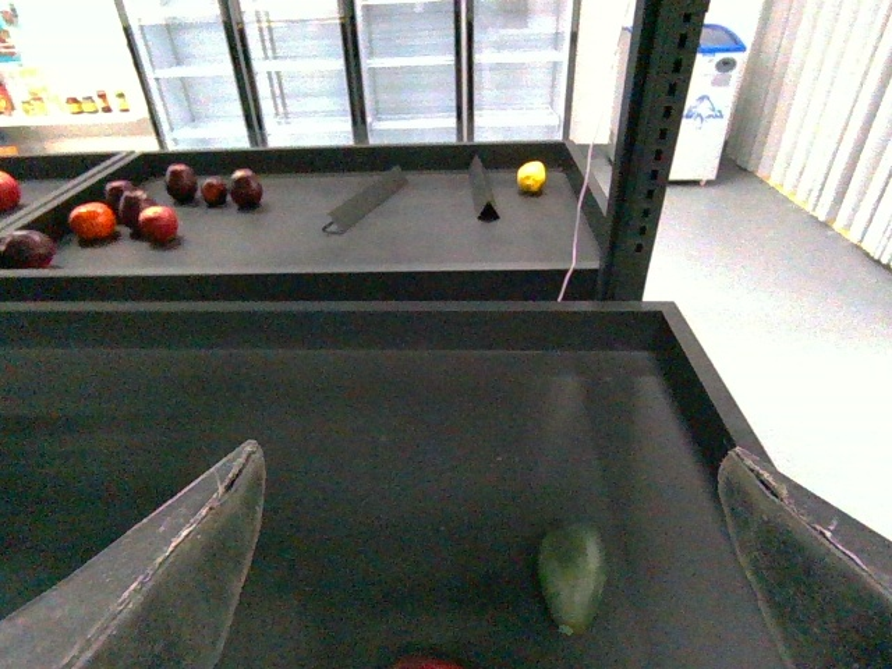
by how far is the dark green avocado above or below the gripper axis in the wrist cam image down by 335 mm
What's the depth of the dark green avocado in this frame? about 466 mm
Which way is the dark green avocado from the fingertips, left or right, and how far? right by 97 mm
